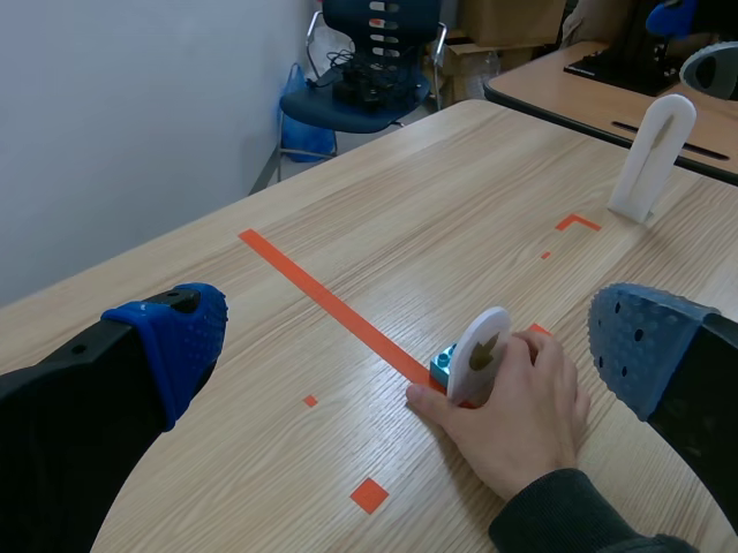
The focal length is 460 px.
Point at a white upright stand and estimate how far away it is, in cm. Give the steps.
Location: (652, 156)
Endpoints: (623, 214), (682, 94)
Size in the image = √((682 − 623)² + (214 − 94)²) = 134 px
Real size ≈ 14.7 cm
Distance from the camera = focal length × real size / size in the image = 460 × 14.7 / 134 = 50.5 cm
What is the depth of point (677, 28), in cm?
33.1
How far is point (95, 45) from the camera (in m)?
0.87
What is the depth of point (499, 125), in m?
0.74
